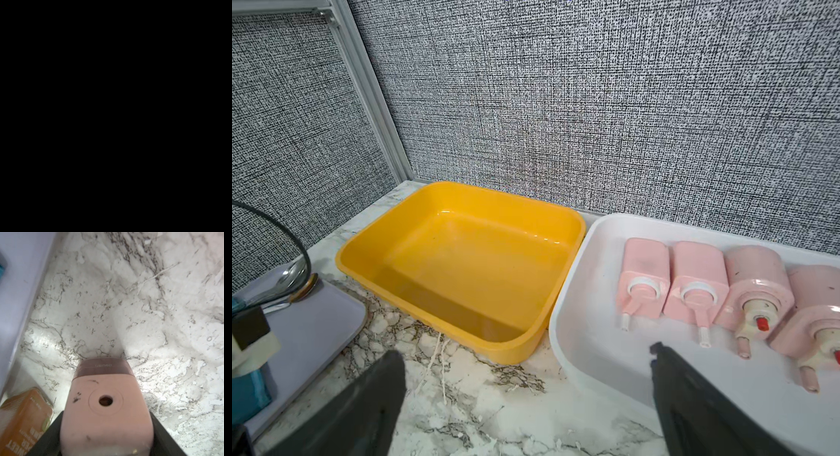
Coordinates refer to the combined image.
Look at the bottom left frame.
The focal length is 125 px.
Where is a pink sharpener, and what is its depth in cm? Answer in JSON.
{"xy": [103, 385], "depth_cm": 8.3}
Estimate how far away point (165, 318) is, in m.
0.123
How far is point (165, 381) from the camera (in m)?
0.154
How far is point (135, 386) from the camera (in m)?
0.085
